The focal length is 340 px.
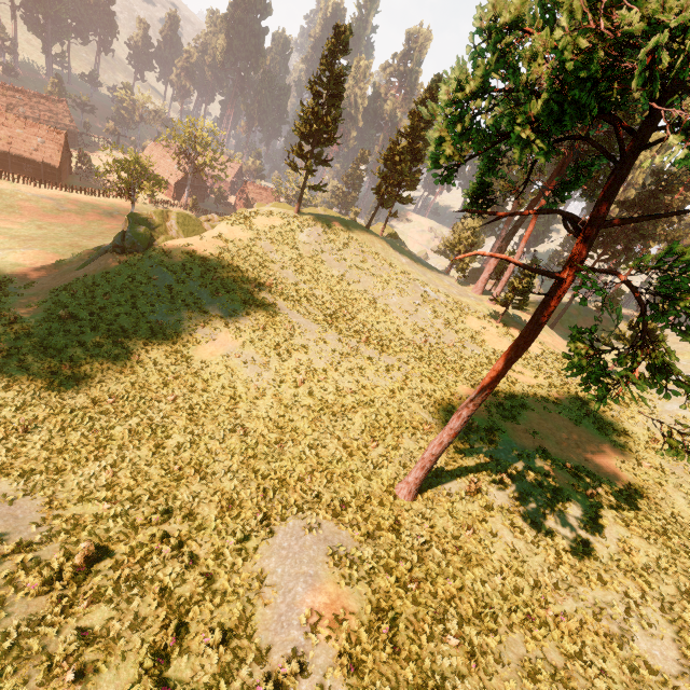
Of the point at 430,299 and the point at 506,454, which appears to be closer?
the point at 506,454

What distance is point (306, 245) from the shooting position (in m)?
35.0

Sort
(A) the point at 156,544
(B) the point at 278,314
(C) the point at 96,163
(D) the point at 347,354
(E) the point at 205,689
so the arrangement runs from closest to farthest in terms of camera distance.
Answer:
(E) the point at 205,689 < (A) the point at 156,544 < (D) the point at 347,354 < (B) the point at 278,314 < (C) the point at 96,163

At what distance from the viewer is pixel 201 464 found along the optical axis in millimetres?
14547

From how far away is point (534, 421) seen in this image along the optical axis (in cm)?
2052

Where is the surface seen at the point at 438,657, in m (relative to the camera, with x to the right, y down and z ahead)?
(2.36, 7.91, 8.74)

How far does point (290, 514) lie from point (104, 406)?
1110 cm

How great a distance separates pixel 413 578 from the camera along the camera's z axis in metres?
11.1

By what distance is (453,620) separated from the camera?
393 inches

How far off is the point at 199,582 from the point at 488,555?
9.75m

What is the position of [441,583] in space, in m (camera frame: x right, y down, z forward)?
(3.11, 7.71, 11.13)

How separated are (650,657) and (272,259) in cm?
3231

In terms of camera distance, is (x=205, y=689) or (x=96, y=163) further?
(x=96, y=163)

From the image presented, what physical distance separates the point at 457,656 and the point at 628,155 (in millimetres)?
12760

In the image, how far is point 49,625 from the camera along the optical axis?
8188 millimetres

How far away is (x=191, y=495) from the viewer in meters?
13.0

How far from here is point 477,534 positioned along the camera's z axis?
1325cm

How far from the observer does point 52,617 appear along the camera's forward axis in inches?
330

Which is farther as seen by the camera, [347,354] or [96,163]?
[96,163]

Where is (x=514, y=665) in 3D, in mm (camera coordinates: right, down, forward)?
(4530, 8556, 9203)

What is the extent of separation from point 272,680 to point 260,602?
6.35 feet

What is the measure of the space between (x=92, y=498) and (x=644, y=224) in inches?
2518

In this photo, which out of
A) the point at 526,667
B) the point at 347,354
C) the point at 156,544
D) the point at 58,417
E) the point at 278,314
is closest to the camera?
the point at 526,667
